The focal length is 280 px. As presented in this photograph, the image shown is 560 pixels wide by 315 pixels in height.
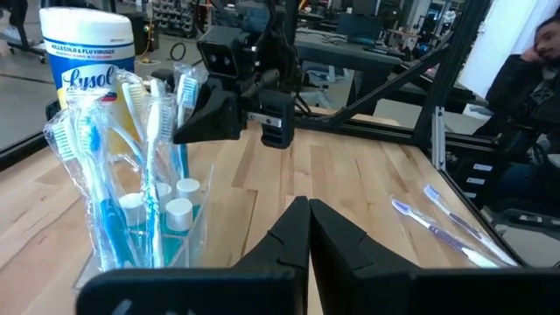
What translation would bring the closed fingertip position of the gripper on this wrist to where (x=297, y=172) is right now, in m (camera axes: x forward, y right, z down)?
(0.402, 0.016, 0.004)

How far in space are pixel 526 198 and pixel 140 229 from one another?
1.404 m

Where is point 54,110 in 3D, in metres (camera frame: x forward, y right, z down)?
(0.541, -0.440, -0.095)

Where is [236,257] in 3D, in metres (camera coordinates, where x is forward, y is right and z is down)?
(0.329, -0.053, 0.114)

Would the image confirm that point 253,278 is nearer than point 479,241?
Yes

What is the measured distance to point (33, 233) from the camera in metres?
0.315

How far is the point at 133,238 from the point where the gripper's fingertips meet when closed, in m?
0.180

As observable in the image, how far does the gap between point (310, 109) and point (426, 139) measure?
0.305 metres

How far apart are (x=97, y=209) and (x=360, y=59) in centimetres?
95.9

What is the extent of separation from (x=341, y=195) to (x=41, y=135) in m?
0.505

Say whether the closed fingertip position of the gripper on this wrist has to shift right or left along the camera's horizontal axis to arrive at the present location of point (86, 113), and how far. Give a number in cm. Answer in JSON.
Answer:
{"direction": "left", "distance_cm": 14.3}

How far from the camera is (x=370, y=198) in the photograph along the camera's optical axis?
475mm

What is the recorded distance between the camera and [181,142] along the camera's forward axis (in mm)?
278

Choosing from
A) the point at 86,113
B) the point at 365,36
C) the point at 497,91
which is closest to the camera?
the point at 86,113

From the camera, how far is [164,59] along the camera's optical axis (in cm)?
386.9

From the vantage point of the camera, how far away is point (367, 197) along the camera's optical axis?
47.6 centimetres

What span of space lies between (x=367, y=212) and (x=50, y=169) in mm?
483

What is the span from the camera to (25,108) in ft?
7.459

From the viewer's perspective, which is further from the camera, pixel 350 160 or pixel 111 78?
pixel 350 160

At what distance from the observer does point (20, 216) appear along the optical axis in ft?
1.089

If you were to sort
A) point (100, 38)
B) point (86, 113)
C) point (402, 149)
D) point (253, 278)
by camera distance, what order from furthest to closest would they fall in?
1. point (402, 149)
2. point (100, 38)
3. point (86, 113)
4. point (253, 278)

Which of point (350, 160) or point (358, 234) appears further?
point (350, 160)

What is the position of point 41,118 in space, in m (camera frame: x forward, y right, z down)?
(2.192, -1.885, -0.325)

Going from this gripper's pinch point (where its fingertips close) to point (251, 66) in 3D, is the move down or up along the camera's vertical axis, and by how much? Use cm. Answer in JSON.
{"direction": "up", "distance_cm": 12.6}

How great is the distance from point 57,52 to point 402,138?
26.81 inches

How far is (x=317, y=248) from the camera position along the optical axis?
0.285 ft

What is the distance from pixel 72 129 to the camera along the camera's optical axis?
200 mm
